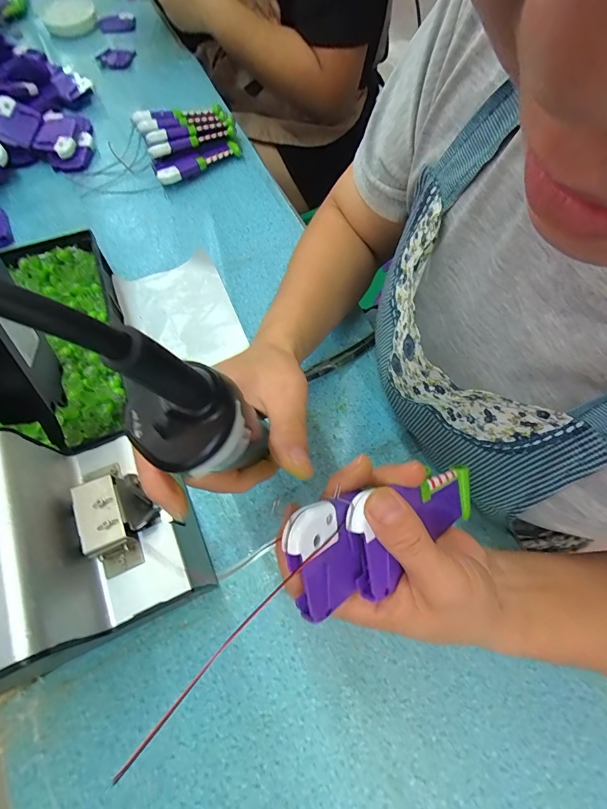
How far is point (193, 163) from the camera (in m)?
0.481
